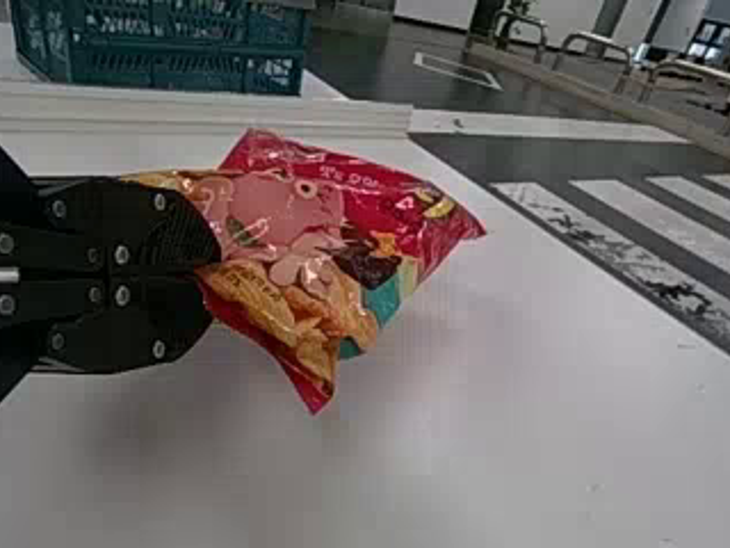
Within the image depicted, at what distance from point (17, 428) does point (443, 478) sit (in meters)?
0.188

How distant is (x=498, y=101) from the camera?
5.028m

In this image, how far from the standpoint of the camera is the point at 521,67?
23.890 feet

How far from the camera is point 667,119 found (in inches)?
228.93

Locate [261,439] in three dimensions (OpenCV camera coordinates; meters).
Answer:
(-0.048, 0.077, 0.230)

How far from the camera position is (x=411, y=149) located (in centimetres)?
64.3

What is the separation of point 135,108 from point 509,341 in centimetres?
41.9

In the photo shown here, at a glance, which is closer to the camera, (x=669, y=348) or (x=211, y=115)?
(x=669, y=348)

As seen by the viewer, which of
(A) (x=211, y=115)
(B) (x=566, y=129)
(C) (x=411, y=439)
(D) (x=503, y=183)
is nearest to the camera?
(C) (x=411, y=439)

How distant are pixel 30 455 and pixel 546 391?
10.37 inches

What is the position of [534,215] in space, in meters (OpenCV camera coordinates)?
(0.901, -0.308, 2.604)

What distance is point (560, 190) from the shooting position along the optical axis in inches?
120.68

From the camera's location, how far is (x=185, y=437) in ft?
0.731

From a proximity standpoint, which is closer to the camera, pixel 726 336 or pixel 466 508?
pixel 466 508

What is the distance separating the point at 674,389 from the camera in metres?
0.324

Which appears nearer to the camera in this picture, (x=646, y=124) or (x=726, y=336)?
(x=726, y=336)

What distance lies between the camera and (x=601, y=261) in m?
2.300

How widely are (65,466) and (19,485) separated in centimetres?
1.5

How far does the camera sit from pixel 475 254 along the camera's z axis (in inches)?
16.91

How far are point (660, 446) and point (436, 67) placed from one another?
6.444 meters

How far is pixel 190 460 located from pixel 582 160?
4.105m

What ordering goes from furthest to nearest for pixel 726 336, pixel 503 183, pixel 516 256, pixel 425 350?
pixel 503 183, pixel 726 336, pixel 516 256, pixel 425 350

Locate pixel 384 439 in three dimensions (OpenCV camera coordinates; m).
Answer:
(0.010, 0.082, 0.245)
